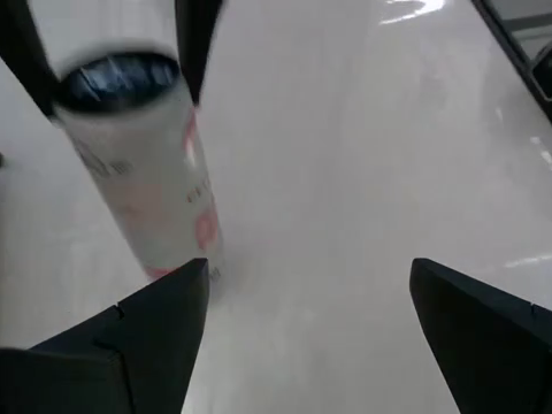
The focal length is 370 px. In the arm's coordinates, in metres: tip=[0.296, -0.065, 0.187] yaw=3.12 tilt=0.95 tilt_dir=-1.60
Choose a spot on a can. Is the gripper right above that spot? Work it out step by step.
Can: at (140, 173)
Where the gripper would land: (291, 381)
Offset right in the picture ≈ -0.064 m
Offset up in the picture ≈ 0.050 m
Picture right, in the arm's axes = (cos(yaw), sin(yaw)) = (cos(3.12), sin(3.12)) = (-1.000, 0.022)
Picture up, in the arm's axes = (-sin(yaw), cos(yaw)) = (-0.022, -1.000)
Move = offset right · picture right + offset up · picture up = -0.064 · (-1.000, 0.022) + 0.050 · (-0.022, -1.000) = (0.063, -0.051) m
Goal = tip + move = (0.296, -0.065) + (0.063, -0.051) = (0.359, -0.116) m
Distance to move = √(0.063² + (-0.051)²) = 0.081 m
Lined up (within 0.02 m)? 0.081 ≥ 0.02, so no
